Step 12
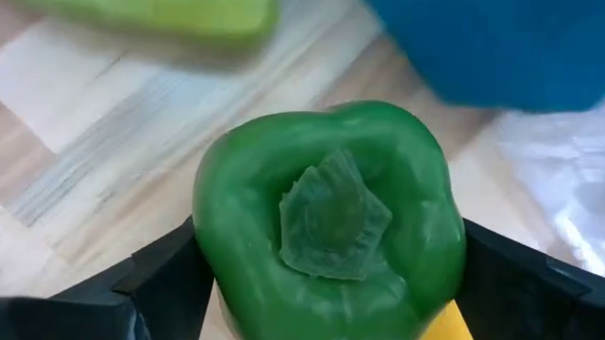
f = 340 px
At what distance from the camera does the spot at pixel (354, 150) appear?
8.0 centimetres
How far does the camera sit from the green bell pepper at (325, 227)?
7.9 centimetres
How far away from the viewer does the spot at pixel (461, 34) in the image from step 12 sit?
13.4 centimetres
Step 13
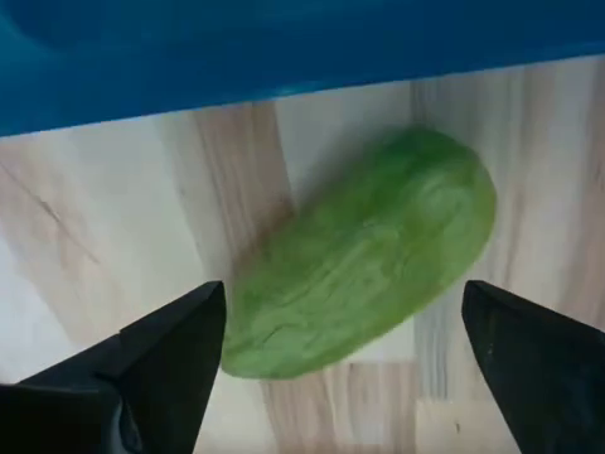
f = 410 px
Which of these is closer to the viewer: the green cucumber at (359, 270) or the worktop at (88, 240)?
The green cucumber
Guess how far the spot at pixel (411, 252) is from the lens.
11.3 centimetres
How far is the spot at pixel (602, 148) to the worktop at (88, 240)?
20.0 centimetres
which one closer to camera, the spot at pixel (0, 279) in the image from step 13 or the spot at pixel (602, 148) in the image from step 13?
The spot at pixel (602, 148) in the image from step 13
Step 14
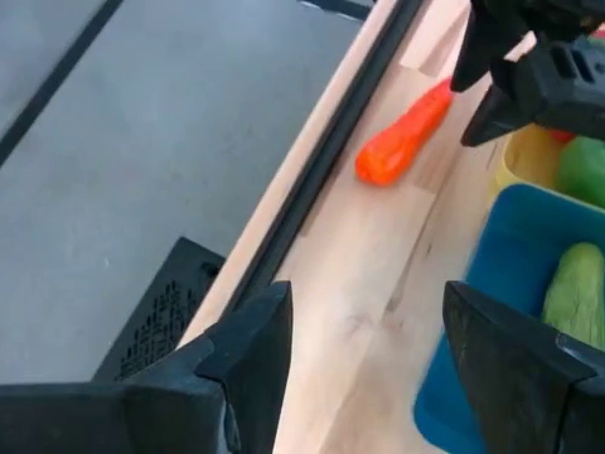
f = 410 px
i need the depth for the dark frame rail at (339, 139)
37.4 centimetres
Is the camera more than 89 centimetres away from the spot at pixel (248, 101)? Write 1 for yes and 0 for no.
1
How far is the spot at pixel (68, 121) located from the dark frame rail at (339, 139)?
152.9 centimetres
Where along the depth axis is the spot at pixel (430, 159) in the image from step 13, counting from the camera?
11.3 centimetres
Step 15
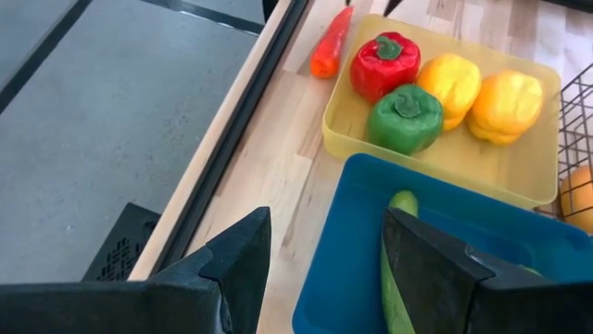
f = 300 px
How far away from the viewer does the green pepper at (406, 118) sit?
32.6 centimetres
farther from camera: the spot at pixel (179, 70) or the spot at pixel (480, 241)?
The spot at pixel (179, 70)
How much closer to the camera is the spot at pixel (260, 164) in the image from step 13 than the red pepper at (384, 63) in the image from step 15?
20.5 centimetres
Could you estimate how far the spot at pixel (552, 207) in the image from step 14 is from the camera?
28.6 centimetres
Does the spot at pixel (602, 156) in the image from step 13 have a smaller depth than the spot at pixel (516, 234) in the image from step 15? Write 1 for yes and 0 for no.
1
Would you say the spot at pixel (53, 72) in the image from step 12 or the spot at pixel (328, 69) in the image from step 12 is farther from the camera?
The spot at pixel (328, 69) in the image from step 12
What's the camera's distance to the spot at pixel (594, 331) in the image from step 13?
7.4 centimetres
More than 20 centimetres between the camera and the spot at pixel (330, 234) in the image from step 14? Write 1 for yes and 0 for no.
1
